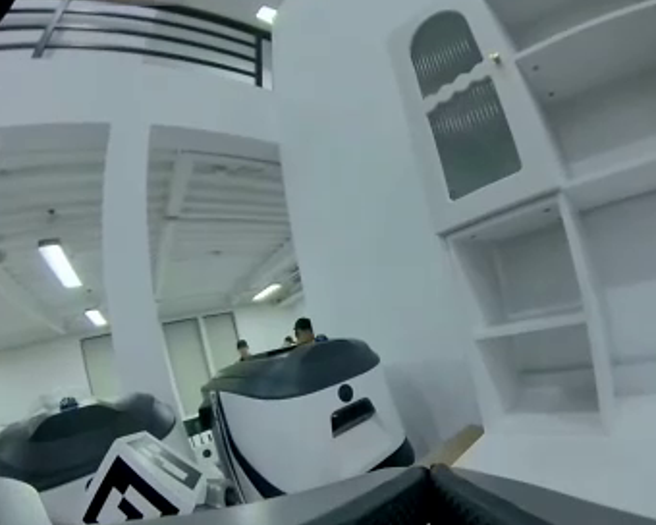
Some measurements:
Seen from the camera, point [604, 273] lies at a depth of 20 in.
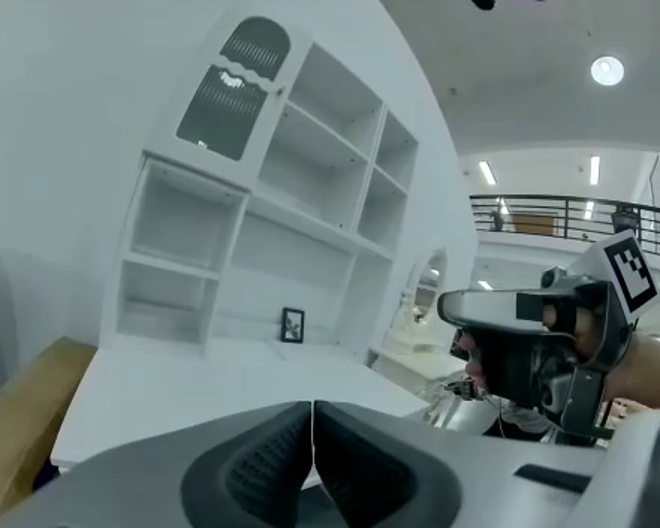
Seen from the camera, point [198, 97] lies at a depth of 19 in.
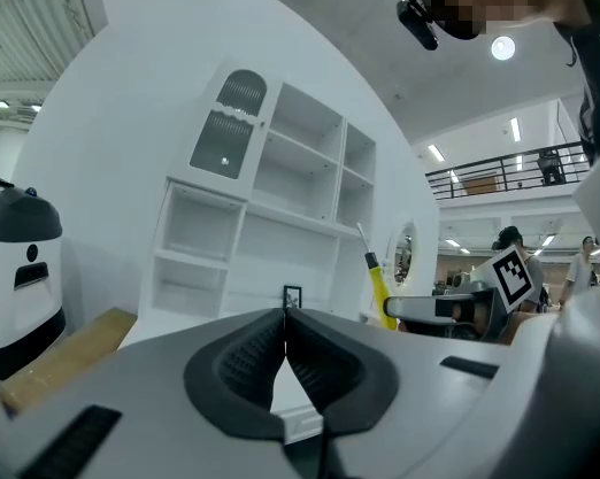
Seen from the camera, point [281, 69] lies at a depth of 36 in.
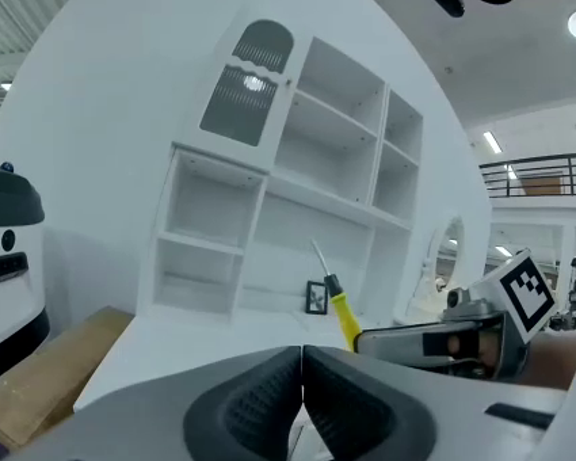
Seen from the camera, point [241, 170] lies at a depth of 24 in.
